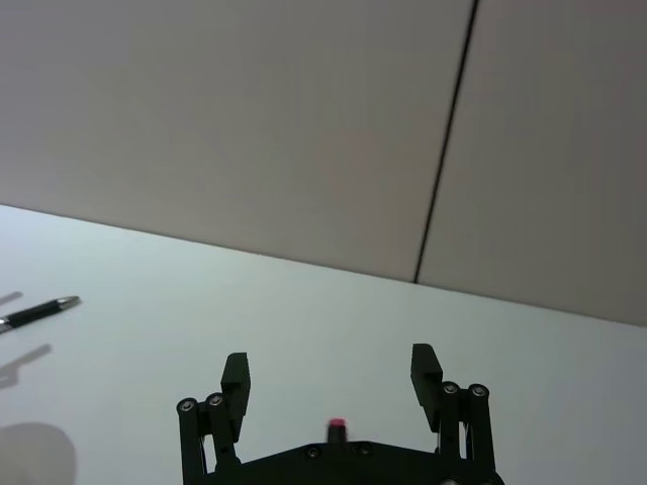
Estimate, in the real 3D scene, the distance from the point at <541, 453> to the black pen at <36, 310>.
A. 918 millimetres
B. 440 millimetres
B
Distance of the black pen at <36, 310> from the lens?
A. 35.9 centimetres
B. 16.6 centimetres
A
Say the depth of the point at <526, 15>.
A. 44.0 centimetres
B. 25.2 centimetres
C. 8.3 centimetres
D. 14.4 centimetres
B
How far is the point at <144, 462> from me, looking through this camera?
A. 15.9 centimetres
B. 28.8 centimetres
B
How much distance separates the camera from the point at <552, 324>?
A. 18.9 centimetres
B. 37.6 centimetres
B
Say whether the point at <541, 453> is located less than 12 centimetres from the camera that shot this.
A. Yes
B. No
B
